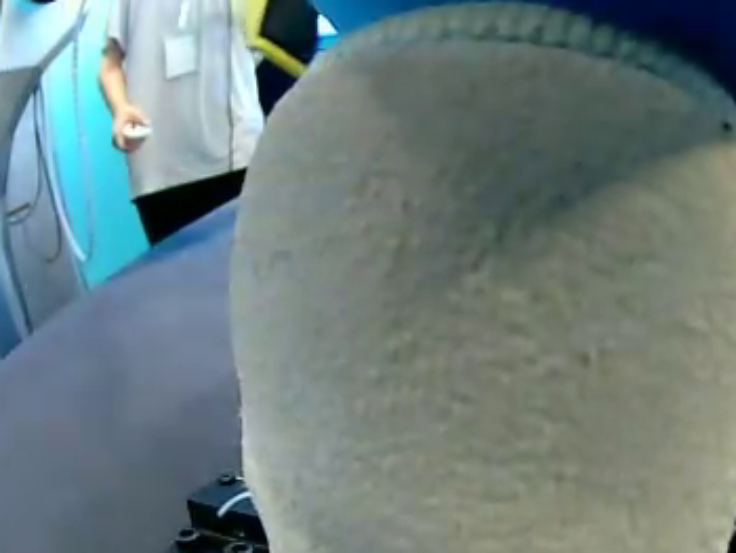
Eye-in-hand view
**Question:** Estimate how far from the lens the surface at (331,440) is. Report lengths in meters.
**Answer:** 0.048

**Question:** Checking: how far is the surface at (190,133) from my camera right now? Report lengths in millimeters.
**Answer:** 980

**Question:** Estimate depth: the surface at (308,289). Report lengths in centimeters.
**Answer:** 4.9

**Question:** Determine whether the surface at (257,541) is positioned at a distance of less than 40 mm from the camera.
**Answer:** No.

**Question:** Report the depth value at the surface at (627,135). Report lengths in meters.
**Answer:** 0.036

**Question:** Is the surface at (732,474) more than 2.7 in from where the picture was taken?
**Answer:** No.

